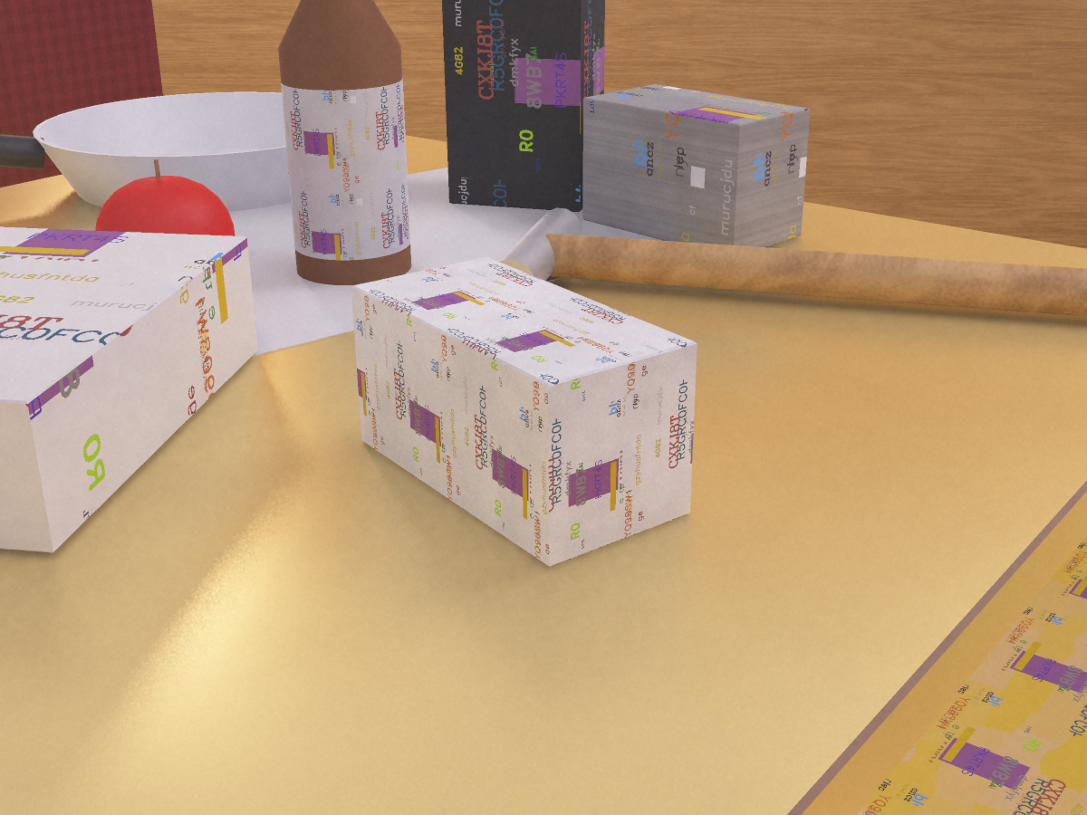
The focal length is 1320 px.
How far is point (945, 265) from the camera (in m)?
0.703
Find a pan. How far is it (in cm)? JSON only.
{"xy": [167, 137], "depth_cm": 106.3}
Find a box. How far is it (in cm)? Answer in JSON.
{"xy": [695, 166], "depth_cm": 80.0}
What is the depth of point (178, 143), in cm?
106.6
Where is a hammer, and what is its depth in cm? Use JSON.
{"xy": [795, 271], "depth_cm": 71.8}
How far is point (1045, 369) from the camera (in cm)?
63.2
